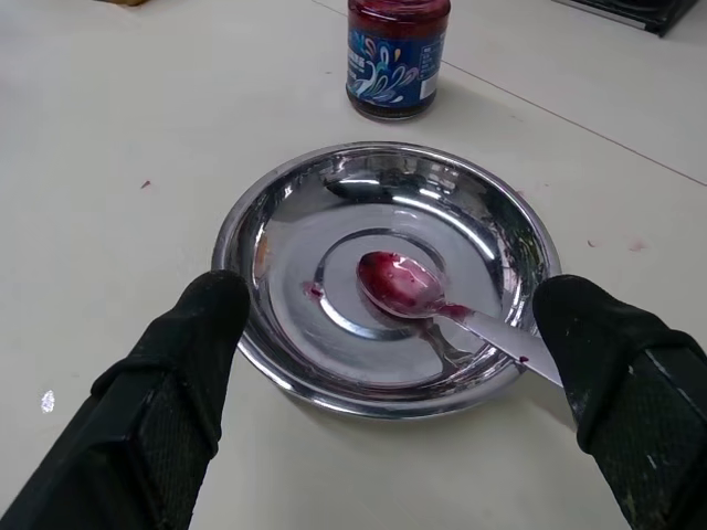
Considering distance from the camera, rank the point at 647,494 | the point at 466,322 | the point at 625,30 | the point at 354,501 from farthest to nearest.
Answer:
the point at 625,30, the point at 466,322, the point at 354,501, the point at 647,494

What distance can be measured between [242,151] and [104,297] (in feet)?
0.37

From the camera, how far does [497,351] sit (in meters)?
0.16

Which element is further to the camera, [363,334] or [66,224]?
[66,224]

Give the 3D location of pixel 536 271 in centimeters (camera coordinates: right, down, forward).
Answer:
(7.9, 0.2, 18.4)

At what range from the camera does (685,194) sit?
24.3 centimetres

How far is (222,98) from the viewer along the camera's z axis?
0.29 metres

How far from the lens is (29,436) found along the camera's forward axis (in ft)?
0.53

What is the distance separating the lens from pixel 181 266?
21.0 cm

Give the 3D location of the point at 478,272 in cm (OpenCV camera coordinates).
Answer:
(6.1, 0.3, 20.2)

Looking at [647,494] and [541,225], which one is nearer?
[647,494]

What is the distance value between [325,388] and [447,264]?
89mm

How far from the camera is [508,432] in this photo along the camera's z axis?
16.0cm

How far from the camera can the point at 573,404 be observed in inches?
3.41

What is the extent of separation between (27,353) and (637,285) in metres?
0.28

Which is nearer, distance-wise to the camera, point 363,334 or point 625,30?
point 363,334

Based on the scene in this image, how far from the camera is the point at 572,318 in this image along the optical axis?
8.6 centimetres

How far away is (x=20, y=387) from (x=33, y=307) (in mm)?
39

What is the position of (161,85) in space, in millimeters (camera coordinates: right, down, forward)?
(-129, -125, 297)

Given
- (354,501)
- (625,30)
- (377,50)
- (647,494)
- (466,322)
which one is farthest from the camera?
(625,30)

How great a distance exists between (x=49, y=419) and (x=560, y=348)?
7.17 inches

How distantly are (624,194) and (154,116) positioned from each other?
287 mm

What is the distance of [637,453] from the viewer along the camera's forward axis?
0.07m
